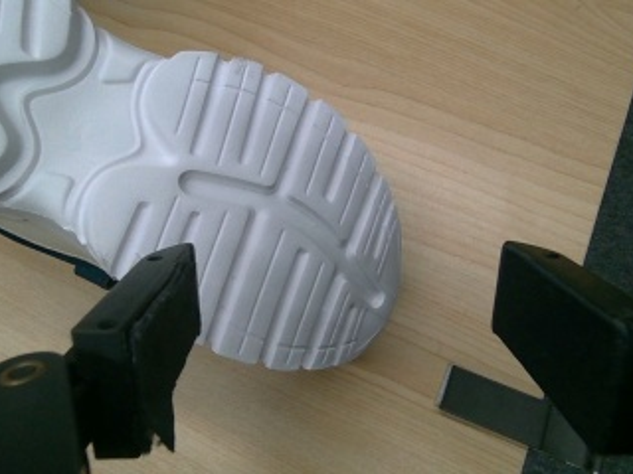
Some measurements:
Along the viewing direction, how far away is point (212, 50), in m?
0.246 metres or so.
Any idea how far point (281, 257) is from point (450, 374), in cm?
I'd say 10.1 centimetres.
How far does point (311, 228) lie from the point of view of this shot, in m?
Around 0.155 metres.
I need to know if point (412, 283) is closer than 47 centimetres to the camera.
yes
